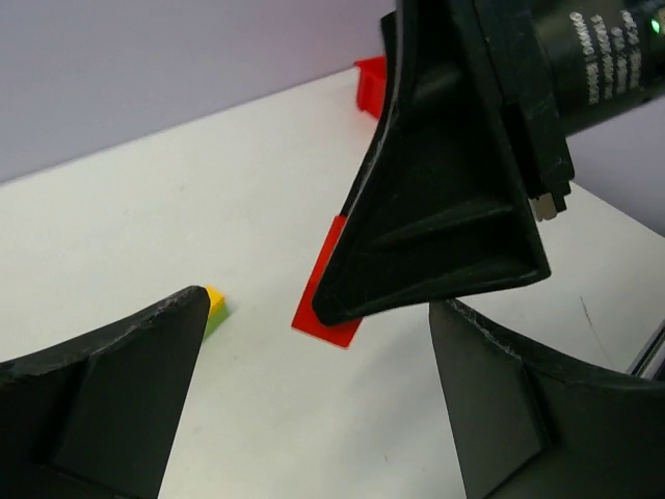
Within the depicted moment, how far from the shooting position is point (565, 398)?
6.2 cm

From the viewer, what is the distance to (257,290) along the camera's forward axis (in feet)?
1.59

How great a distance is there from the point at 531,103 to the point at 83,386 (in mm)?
126

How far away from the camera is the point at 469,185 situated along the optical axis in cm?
12.2

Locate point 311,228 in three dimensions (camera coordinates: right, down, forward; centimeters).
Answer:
(-2.9, -3.4, 55.5)

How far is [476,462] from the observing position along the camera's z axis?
0.326ft

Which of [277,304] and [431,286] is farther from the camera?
[277,304]

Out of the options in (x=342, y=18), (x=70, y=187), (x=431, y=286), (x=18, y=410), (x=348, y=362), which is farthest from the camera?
(x=342, y=18)

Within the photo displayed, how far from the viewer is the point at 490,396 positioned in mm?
91

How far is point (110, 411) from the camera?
0.288 feet

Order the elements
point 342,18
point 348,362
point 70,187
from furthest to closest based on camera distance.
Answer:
point 342,18, point 70,187, point 348,362

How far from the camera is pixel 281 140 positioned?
676 millimetres

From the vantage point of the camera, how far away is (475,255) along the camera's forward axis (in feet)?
0.43

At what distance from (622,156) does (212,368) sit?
0.67 metres

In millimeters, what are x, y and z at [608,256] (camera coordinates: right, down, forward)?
(389, 4, 570)

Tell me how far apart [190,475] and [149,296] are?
20.1cm

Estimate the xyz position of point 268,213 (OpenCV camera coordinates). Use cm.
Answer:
(-8.9, -5.5, 56.7)

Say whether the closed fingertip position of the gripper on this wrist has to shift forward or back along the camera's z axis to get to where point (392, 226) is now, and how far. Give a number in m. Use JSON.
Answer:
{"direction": "back", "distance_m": 0.018}

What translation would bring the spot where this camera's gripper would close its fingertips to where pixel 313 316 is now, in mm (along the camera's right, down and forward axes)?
(-1, 8, 9)

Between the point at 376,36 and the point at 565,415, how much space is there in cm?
90.8

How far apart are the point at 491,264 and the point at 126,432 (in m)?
0.11

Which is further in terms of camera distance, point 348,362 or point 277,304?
point 277,304

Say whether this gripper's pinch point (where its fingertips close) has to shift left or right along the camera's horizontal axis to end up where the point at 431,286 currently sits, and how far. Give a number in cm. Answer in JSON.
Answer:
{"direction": "right", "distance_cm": 3.9}

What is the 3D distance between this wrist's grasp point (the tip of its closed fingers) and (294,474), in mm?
280

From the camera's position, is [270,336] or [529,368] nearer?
[529,368]

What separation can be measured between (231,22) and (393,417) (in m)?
0.60

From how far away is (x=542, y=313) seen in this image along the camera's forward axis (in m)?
0.50
